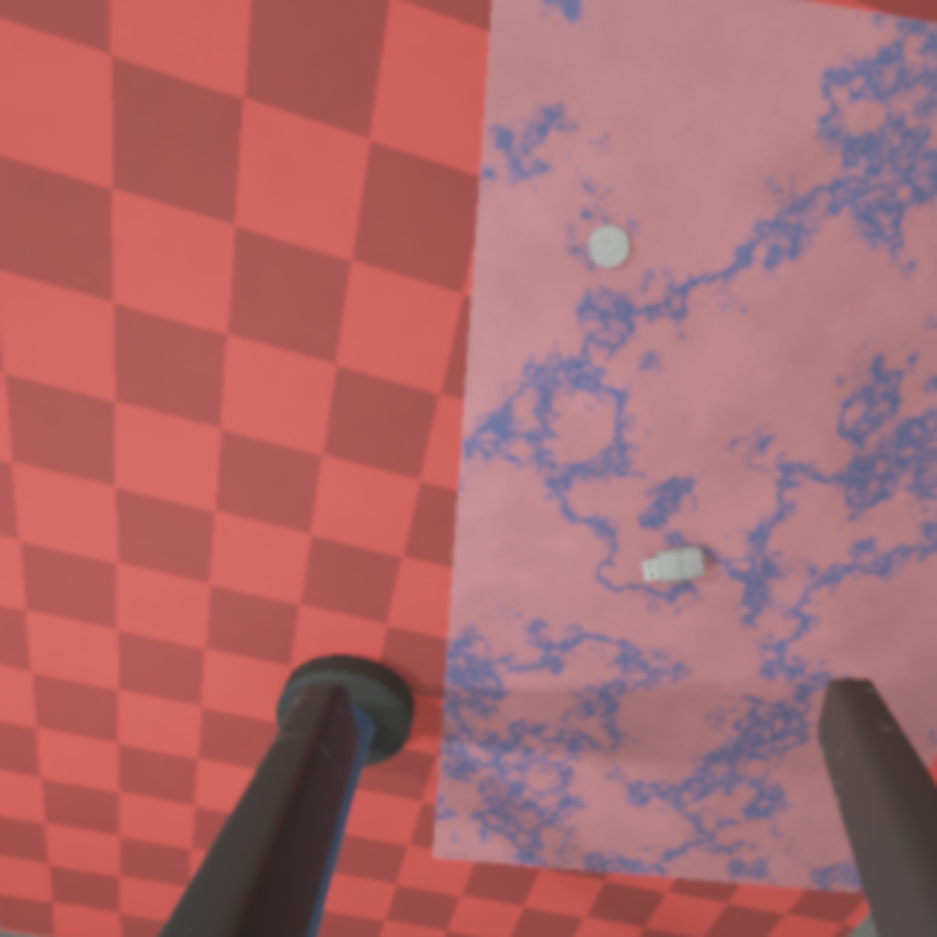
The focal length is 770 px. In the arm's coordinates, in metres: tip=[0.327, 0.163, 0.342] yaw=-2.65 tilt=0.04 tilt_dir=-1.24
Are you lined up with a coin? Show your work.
Coin: at (610, 246)
Where the gripper would land: (576, 267)
Offset right in the image: about 0.015 m
Offset up in the image: about 0.010 m
Image right, in the arm's axes = (cos(yaw), sin(yaw)) = (cos(-2.65), sin(-2.65)) = (-0.882, -0.472)
Image up, in the arm's axes = (-sin(yaw), cos(yaw)) = (0.472, -0.882)
Move = offset right * image right + offset up * image up = 0.015 * (-0.882, -0.472) + 0.010 * (0.472, -0.882) = (-0.009, -0.016) m
New position = tip + move = (0.327, 0.163) + (-0.009, -0.016) = (0.318, 0.147) m
Length of the move = sqrt((-0.009)^2 + (-0.016)^2) = 0.018 m
Lined up (within 0.02 m)? 0.018 < 0.02, so yes
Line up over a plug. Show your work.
Plug: at (675, 566)
Where the gripper would land: (576, 267)
Offset right in the image: about 0.055 m
Offset up in the image: about -0.171 m
Image right, in the arm's axes = (cos(yaw), sin(yaw)) = (cos(-2.65), sin(-2.65)) = (-0.882, -0.472)
Image up, in the arm's axes = (-sin(yaw), cos(yaw)) = (0.472, -0.882)
Move = offset right * image right + offset up * image up = 0.055 * (-0.882, -0.472) + (-0.171) * (0.472, -0.882) = (-0.129, 0.125) m
New position = tip + move = (0.327, 0.163) + (-0.129, 0.125) = (0.198, 0.288) m
Length of the move = sqrt((-0.129)^2 + 0.125^2) = 0.180 m
Already lined up (within 0.02 m)? 0.180 >= 0.02, so no
